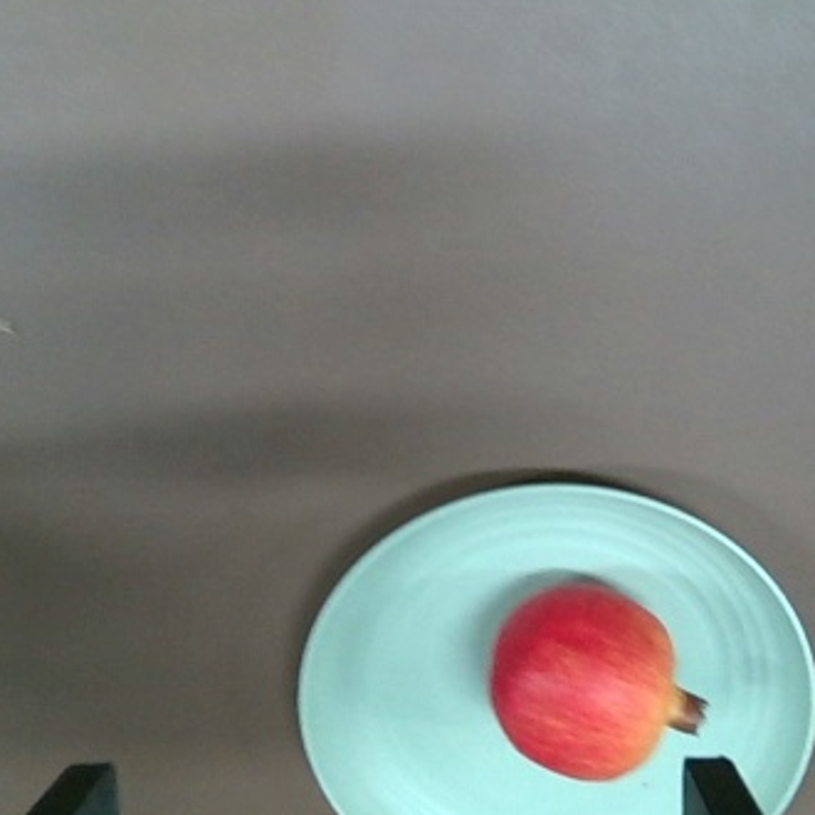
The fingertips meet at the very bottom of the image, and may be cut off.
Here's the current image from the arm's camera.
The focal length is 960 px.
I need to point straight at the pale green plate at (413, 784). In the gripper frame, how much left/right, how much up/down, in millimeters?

Move 11 mm left and 140 mm down.

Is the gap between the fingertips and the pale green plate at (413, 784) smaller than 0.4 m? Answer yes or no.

yes

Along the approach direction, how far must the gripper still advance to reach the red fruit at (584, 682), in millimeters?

191 mm in the pointing direction.

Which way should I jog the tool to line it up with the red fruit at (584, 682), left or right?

Confirmed: right.

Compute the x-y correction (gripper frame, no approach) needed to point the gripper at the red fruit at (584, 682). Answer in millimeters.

You'd move 57 mm right and 58 mm down.

